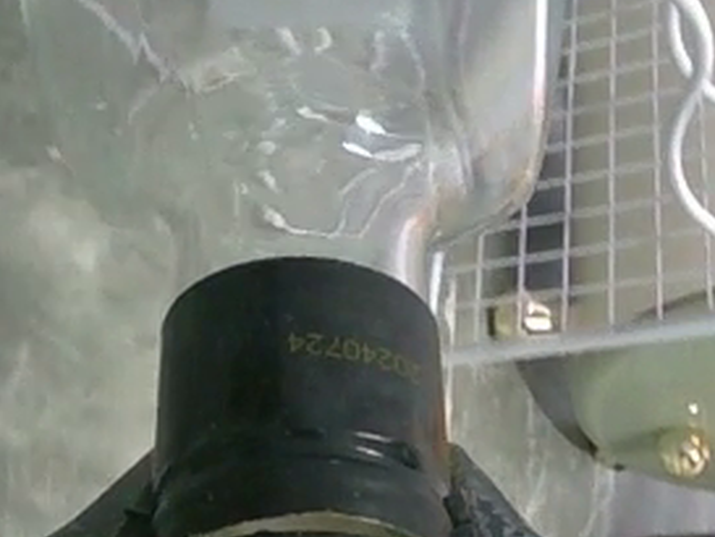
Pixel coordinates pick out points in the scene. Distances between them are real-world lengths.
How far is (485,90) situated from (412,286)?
32mm

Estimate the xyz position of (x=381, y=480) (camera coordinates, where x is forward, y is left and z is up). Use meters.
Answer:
(0.113, -0.002, -0.021)

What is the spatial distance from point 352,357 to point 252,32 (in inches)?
2.09

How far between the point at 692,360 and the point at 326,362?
315 mm

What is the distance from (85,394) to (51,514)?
0.99 inches

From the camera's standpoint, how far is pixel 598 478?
567 millimetres

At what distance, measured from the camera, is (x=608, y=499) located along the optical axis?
0.58 m

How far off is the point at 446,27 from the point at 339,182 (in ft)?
0.09

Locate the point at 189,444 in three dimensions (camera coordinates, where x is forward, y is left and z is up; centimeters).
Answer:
(12.0, 1.8, -1.9)

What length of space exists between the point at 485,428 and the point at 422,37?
288 mm

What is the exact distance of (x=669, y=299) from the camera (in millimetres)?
293

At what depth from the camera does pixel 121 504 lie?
115 mm

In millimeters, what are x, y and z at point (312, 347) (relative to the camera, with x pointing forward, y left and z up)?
(123, 5, -9)

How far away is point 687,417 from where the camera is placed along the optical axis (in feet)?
1.50

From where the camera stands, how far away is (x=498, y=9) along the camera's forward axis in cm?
15.9

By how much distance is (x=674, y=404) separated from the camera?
44.6 centimetres

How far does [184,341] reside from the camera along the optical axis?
13.0 cm

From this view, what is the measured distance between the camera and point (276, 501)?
10.9cm
